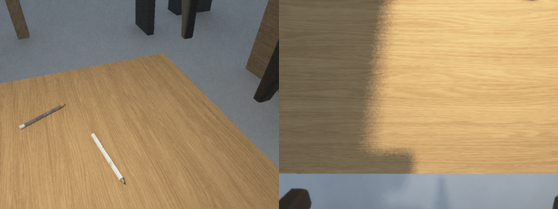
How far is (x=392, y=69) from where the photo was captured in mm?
408

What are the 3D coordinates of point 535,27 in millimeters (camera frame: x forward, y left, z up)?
(353, -168, 110)

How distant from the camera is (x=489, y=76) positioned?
393mm

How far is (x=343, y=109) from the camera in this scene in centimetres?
45.0

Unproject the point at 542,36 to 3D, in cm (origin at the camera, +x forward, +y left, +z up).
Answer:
(35.7, -17.9, 9.9)

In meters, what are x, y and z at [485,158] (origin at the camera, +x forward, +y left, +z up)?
(0.459, -0.122, -0.097)

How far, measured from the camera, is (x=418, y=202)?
5.266ft

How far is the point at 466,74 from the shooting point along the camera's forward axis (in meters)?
0.396

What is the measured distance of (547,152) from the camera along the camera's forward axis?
438 millimetres

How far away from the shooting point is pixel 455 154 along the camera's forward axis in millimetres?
463

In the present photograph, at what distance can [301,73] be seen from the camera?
1.412ft

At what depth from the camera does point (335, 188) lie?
162.7 centimetres
